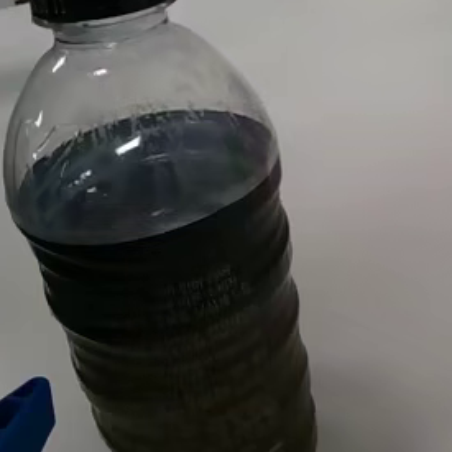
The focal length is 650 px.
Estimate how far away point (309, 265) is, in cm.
31.8
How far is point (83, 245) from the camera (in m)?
0.139
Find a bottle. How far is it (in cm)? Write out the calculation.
Location: (148, 196)
Edges: (25, 236), (277, 200)
Size in the image = sqrt((277 - 25)^2 + (236 - 200)^2) = 255 px
Actual size ≈ 5.9 cm
Depth = focal length * actual size / size in the image = 650 * 5.9 / 255 = 15.0 cm
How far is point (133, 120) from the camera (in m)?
0.138
